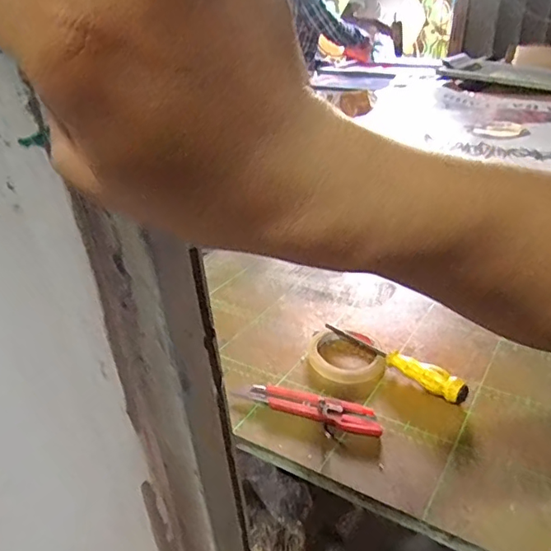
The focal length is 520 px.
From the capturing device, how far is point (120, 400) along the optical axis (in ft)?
0.770

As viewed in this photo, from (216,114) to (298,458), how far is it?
1.425 feet

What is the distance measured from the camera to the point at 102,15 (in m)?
0.104

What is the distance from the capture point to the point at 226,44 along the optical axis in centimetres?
11.9

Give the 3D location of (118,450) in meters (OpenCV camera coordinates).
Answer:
(-0.070, 0.078, 0.235)

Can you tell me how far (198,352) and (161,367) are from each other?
19 mm

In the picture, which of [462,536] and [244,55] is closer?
[244,55]

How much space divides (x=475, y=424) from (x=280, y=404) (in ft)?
0.661

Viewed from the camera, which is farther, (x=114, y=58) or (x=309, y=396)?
(x=309, y=396)

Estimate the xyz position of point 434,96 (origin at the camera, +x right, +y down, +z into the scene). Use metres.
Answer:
(0.617, -0.692, 1.975)

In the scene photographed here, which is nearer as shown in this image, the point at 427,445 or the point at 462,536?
the point at 462,536

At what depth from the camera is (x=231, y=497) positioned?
0.965ft

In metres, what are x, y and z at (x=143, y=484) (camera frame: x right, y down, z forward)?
(-0.065, 0.103, 0.259)

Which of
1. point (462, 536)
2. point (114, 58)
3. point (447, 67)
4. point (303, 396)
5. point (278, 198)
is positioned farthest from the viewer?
point (447, 67)

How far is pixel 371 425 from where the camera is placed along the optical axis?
517 mm

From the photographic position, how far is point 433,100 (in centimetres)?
196.0

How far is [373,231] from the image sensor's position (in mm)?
152

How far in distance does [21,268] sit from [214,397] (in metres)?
0.119

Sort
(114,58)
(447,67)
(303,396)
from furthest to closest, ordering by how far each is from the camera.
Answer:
(447,67), (303,396), (114,58)

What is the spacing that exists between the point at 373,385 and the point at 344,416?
0.246 feet

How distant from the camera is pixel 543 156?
1.340 metres

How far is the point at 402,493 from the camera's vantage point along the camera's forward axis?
45.5cm

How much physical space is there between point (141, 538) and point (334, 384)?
365 millimetres
